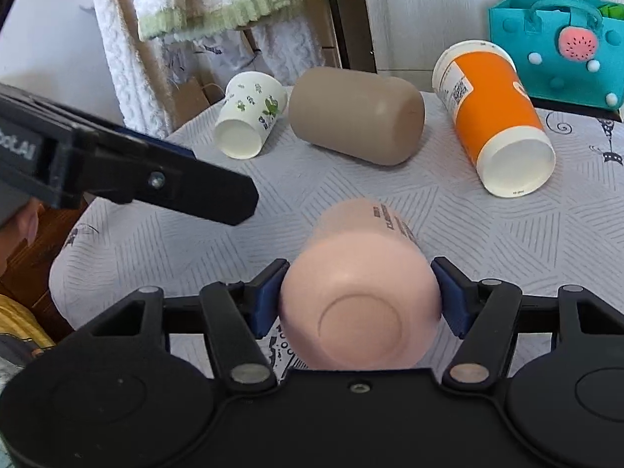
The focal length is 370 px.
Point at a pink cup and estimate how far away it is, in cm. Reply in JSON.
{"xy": [360, 304], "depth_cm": 10.8}
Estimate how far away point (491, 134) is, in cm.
25.4
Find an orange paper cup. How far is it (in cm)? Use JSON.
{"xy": [504, 139], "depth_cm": 24.4}
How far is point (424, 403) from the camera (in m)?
0.05
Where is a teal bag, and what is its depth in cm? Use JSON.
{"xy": [571, 47], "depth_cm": 56.5}
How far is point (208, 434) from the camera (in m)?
0.04
